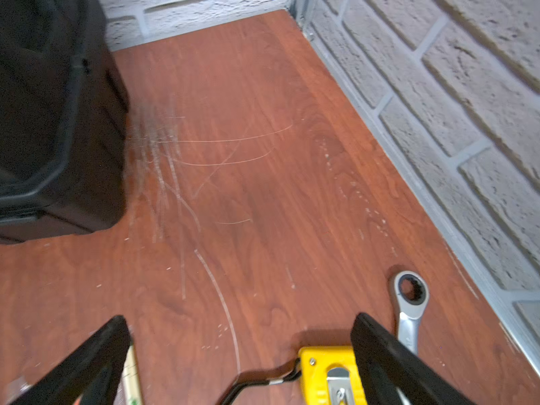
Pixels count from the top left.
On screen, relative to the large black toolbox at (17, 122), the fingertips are lower.
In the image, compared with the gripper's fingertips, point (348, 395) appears lower.
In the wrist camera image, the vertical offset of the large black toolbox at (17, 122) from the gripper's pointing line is 67 mm up.
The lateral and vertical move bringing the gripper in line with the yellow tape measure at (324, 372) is 61 mm right and 103 mm down.
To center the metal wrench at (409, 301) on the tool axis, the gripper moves 155 mm right and 88 mm down.
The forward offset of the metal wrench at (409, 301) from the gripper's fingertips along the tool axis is 91 mm.
